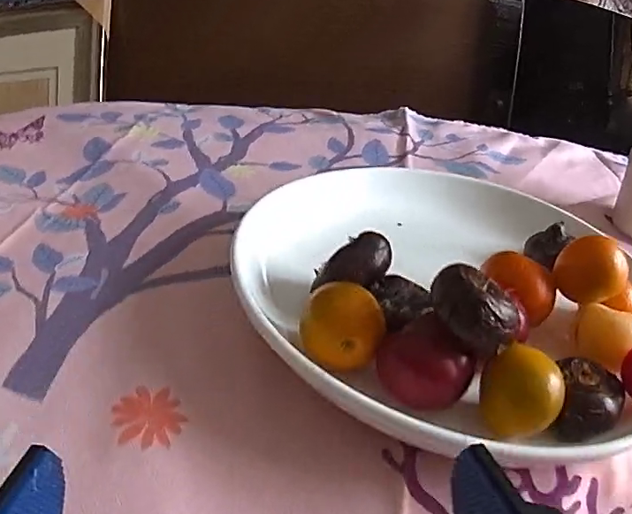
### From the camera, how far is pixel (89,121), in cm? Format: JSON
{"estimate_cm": 50.9}

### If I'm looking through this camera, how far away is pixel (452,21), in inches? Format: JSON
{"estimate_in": 41.8}

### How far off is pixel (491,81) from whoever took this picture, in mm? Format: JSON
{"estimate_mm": 1111}

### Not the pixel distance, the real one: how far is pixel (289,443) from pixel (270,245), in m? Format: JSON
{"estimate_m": 0.120}

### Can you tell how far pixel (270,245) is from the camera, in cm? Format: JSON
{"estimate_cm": 29.7}

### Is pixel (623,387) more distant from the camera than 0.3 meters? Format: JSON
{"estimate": false}

